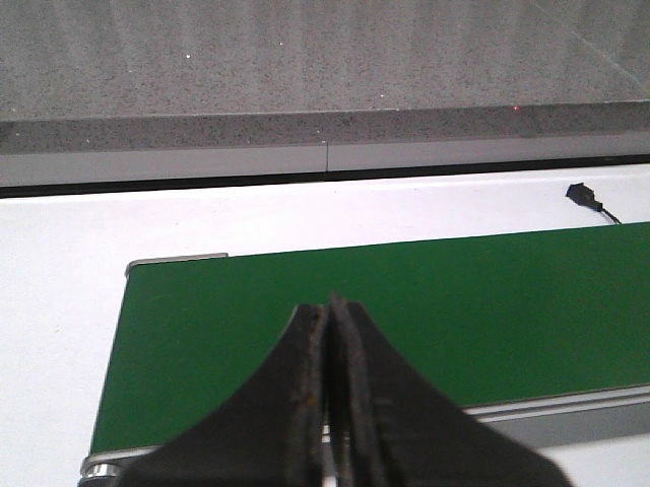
Query: Is the spot at pixel (274, 103) or the spot at pixel (536, 403) the nearer one?
Result: The spot at pixel (536, 403)
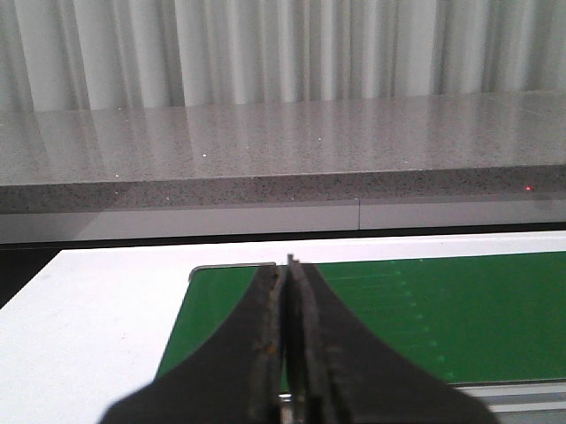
Query: Is the spot at pixel (91, 196) or the spot at pixel (82, 397) the nearer one?
Result: The spot at pixel (82, 397)
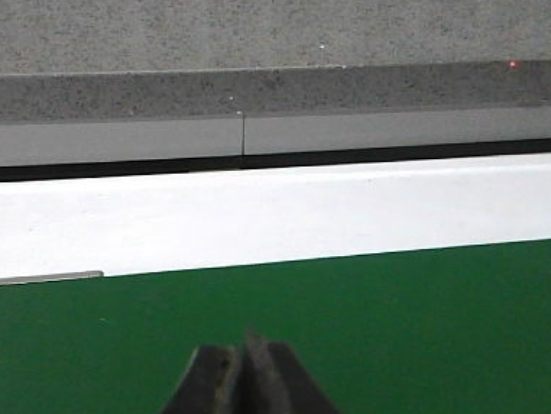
Query: Is the spot at pixel (178, 161) or the spot at pixel (123, 410) the nearer one?
Result: The spot at pixel (123, 410)
